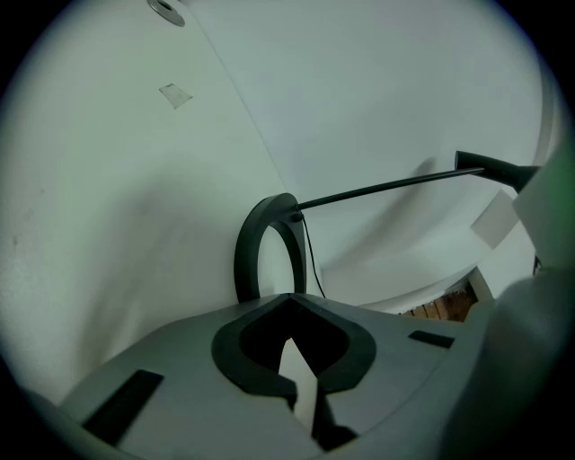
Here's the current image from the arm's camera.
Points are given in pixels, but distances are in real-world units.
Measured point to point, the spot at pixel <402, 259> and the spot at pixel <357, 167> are 14.2 in apart.
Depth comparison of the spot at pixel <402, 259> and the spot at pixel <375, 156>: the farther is the spot at pixel <402, 259>.
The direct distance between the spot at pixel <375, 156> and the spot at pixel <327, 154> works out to 3.7 in.
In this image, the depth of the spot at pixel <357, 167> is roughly 8.9 in.
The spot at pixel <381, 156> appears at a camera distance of 8.1 in.
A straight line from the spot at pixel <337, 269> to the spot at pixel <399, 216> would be 9.9 in long.
